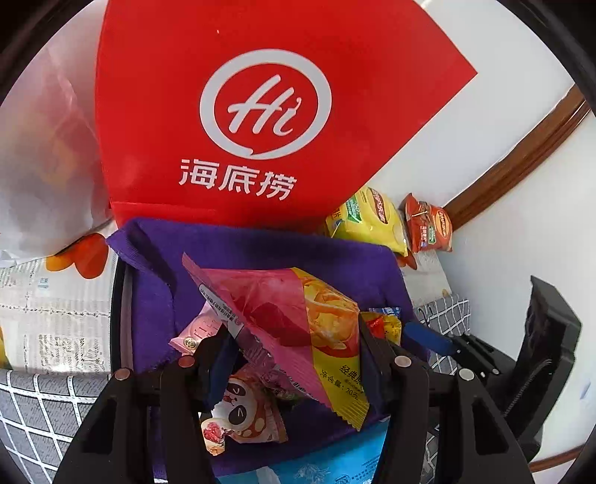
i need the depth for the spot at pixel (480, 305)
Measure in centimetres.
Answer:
44.6 centimetres
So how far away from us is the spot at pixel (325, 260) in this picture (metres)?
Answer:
0.274 metres
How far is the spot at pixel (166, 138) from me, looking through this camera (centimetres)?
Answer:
11.9 centimetres
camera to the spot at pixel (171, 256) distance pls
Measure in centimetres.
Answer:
19.1 centimetres
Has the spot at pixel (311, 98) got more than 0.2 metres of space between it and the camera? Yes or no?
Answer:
no
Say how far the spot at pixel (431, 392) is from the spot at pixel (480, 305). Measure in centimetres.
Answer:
59.2 centimetres
